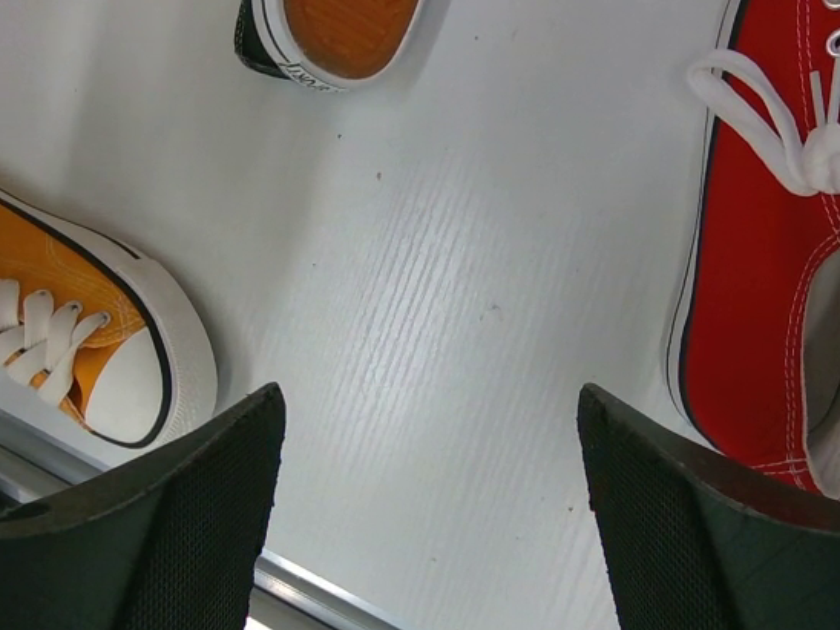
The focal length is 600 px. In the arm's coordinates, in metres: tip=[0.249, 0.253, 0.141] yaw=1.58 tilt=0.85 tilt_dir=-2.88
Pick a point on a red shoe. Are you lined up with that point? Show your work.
Red shoe: at (787, 198)
Where the gripper would land if it went straight down: (510, 344)
Gap right in the picture ≈ 0.103 m
Gap up in the picture ≈ 0.056 m
Picture right, in the arm's axes = (cos(yaw), sin(yaw)) = (cos(1.58), sin(1.58)) = (-0.009, 1.000)
Picture up, in the arm's axes = (-sin(yaw), cos(yaw)) = (-1.000, -0.009)
Move = gap right × picture right + gap up × picture up = 0.103 × (-0.009, 1.000) + 0.056 × (-1.000, -0.009) = (-0.057, 0.102) m
New position = tip + move = (0.249, 0.253) + (-0.057, 0.102) = (0.192, 0.355) m
Length of the move = √((-0.057)² + 0.102²) = 0.117 m
Lined up (within 0.02 m)? 0.117 ≥ 0.02, so no
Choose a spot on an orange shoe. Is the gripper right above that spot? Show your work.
Orange shoe: at (59, 305)
Where the gripper would land if it went straight down: (510, 344)
Gap right in the picture ≈ -0.214 m
Gap up in the picture ≈ 0.019 m
Picture right, in the arm's axes = (cos(yaw), sin(yaw)) = (cos(1.58), sin(1.58)) = (-0.009, 1.000)
Picture up, in the arm's axes = (-sin(yaw), cos(yaw)) = (-1.000, -0.009)
Move = gap right × picture right + gap up × picture up = -0.214 × (-0.009, 1.000) + 0.019 × (-1.000, -0.009) = (-0.017, -0.214) m
New position = tip + move = (0.249, 0.253) + (-0.017, -0.214) = (0.232, 0.039) m
Length of the move = √((-0.017)² + (-0.214)²) = 0.215 m
Lined up (within 0.02 m)? 0.215 ≥ 0.02, so no
